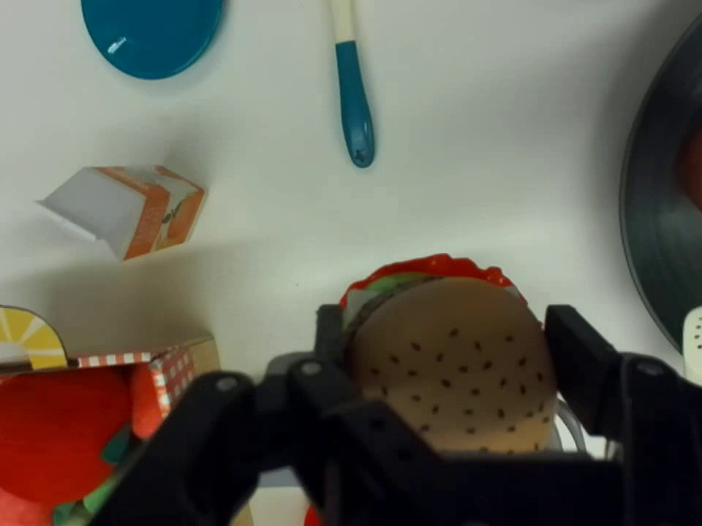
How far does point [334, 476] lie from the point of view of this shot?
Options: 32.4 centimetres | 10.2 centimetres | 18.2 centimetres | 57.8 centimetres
10.2 centimetres
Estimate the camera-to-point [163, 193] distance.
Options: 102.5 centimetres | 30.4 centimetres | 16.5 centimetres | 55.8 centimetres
30.4 centimetres
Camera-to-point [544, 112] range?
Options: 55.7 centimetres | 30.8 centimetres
30.8 centimetres
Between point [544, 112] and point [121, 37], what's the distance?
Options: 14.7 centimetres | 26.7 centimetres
26.7 centimetres
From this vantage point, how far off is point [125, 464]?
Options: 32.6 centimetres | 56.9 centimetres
32.6 centimetres
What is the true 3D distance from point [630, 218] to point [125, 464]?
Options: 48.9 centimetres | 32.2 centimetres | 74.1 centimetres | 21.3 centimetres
32.2 centimetres
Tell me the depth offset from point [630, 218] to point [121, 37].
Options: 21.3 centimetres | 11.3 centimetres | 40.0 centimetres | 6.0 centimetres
6.0 centimetres
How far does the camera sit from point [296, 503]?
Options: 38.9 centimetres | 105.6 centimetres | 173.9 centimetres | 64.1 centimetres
38.9 centimetres
